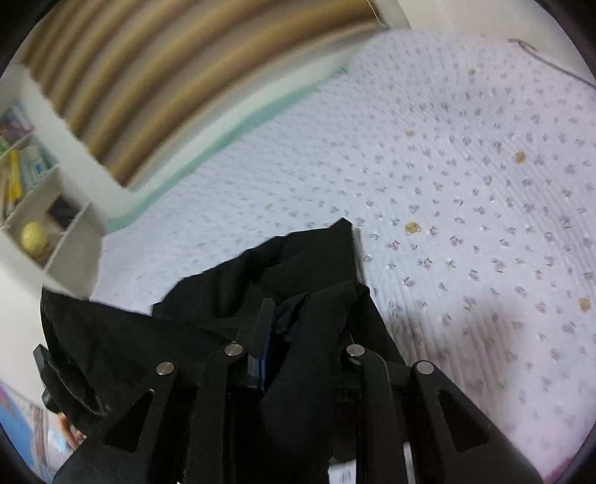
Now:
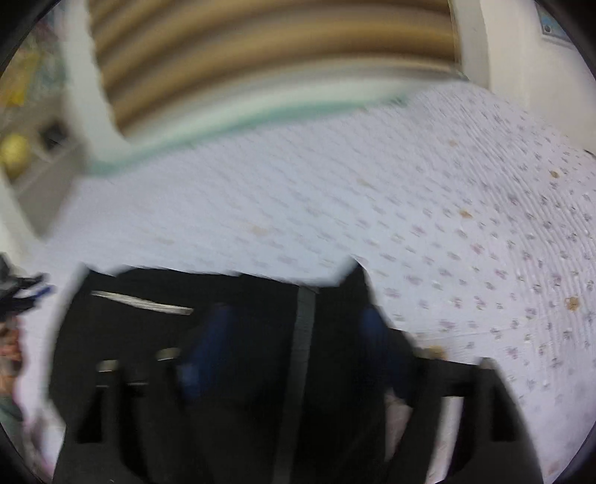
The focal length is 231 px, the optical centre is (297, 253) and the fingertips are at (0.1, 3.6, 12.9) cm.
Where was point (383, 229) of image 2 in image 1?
[355, 167]
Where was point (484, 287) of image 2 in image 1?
[441, 176]
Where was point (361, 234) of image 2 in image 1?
[340, 177]
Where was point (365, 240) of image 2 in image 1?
[345, 180]
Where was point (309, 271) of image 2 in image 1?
[313, 214]
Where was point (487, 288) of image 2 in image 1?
[443, 176]
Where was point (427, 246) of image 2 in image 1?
[388, 165]
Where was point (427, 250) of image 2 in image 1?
[389, 168]
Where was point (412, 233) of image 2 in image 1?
[376, 162]
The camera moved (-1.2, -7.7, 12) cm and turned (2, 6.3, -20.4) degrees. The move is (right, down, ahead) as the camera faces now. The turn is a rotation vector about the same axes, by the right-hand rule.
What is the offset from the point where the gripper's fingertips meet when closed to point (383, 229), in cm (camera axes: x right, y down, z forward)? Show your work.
In image 1: (355, 167)
Lens distortion: too large to triangulate
Depth by eye ≈ 32.8 cm
Right of the camera ≈ 12.9 cm
Down from the camera ≈ -3.6 cm
Offset = (right, down, depth) - fingertips = (12.9, -3.6, 32.8) - (0.1, 3.6, 12.9) = (12.8, -7.2, 19.9) cm
Between the fingers? no
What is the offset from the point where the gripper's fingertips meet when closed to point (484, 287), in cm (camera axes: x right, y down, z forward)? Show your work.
In image 1: (441, 176)
Lens distortion: too large to triangulate
Depth by eye ≈ 22.2 cm
Right of the camera ≈ 24.1 cm
Down from the camera ≈ 4.4 cm
Offset = (right, down, depth) - fingertips = (24.1, 4.4, 22.2) - (0.1, 3.6, 12.9) = (24.0, 0.8, 9.3) cm
Between the fingers? no
